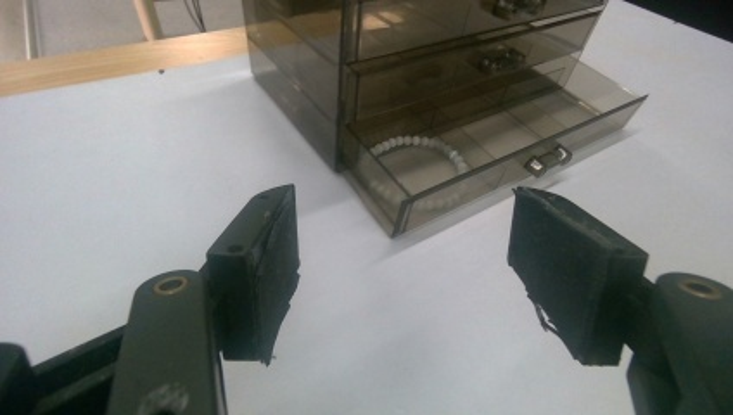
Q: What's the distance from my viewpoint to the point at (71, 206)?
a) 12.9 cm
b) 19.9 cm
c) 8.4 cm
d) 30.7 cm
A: b) 19.9 cm
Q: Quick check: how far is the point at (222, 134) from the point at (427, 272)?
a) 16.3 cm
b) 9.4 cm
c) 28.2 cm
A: a) 16.3 cm
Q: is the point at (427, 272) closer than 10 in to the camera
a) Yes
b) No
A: a) Yes
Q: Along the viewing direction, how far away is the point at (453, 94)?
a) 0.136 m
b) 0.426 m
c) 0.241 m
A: c) 0.241 m
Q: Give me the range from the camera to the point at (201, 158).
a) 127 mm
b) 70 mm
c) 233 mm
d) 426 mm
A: c) 233 mm
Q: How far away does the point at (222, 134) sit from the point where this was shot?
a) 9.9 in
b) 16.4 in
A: a) 9.9 in
